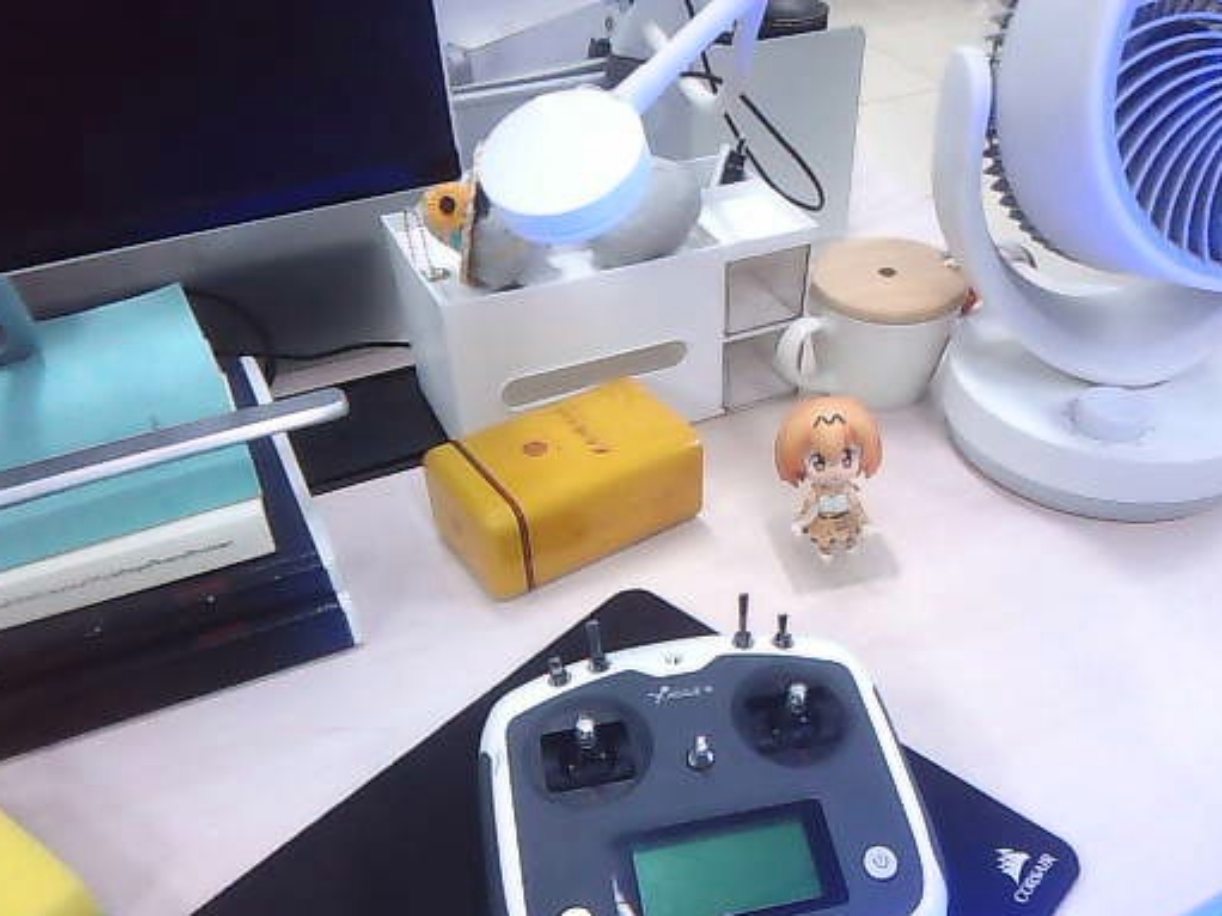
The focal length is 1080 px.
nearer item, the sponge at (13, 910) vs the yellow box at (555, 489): sponge
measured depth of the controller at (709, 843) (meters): 0.421
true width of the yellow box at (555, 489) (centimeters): 9.0
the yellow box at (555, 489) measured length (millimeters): 154
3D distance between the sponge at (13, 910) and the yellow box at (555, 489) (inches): 11.7
